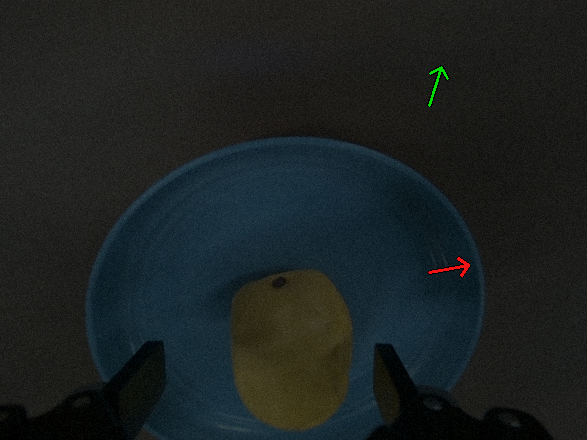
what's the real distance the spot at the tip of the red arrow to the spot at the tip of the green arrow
Just about 96 mm.
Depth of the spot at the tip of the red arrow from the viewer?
Around 175 mm.
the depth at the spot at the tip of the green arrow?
Looks like 165 mm.
